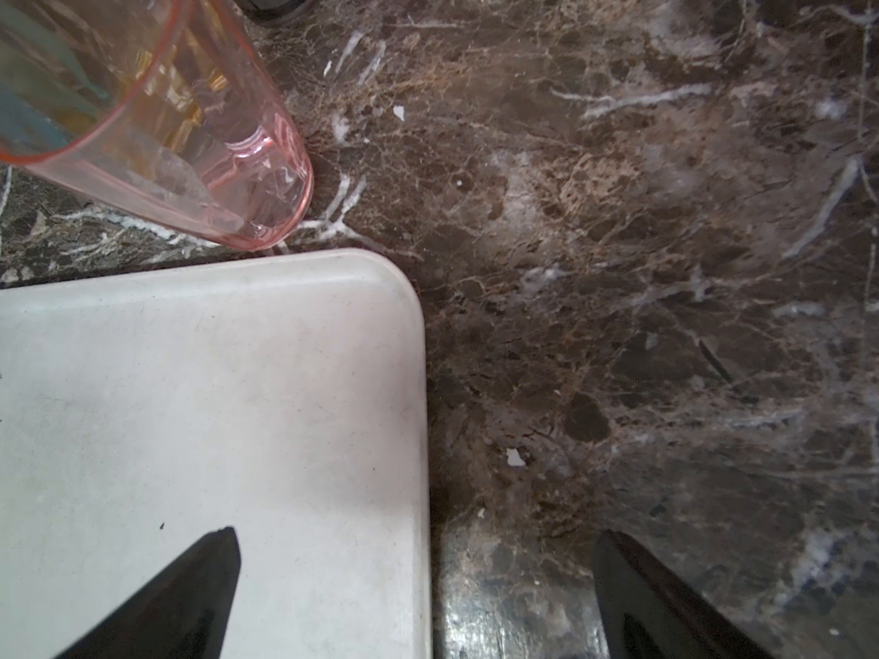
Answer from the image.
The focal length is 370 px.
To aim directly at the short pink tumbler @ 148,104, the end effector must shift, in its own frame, up.
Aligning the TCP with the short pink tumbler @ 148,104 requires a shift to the left.
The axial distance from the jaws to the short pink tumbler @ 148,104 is 2 in.
